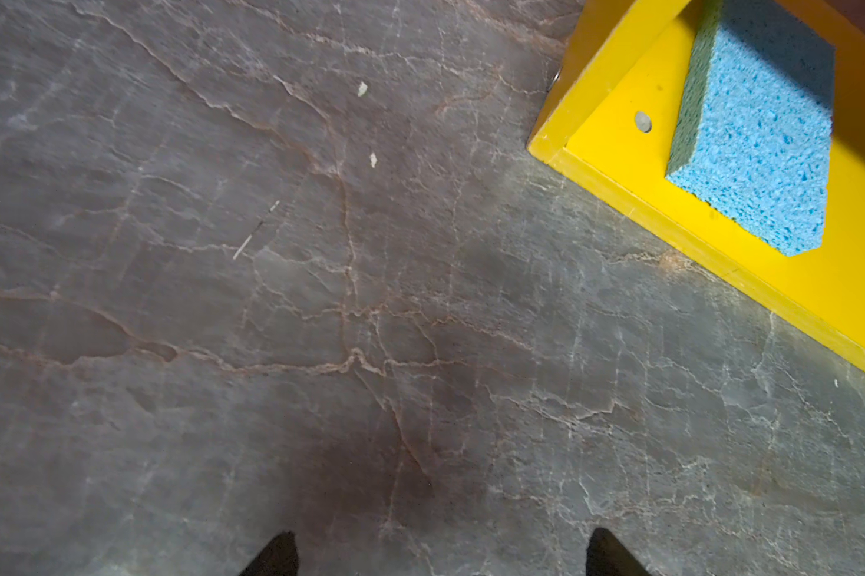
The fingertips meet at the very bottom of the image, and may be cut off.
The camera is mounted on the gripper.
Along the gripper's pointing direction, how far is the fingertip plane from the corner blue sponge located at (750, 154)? 0.128 m
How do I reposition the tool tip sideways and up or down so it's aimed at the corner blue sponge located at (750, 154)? 0.140 m right and 0.072 m up
